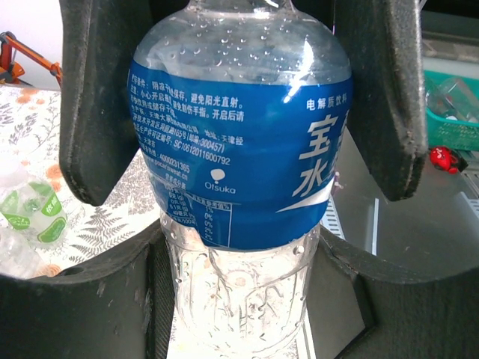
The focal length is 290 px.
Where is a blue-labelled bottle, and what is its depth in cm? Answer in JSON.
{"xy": [239, 156], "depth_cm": 6.6}
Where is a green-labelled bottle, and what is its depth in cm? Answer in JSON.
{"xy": [33, 213], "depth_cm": 39.2}
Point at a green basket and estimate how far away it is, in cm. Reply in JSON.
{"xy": [453, 97], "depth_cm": 83.8}
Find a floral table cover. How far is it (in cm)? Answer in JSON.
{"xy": [105, 224], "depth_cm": 50.4}
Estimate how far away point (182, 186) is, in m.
0.077
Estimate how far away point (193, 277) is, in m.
0.104
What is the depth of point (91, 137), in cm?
6.5
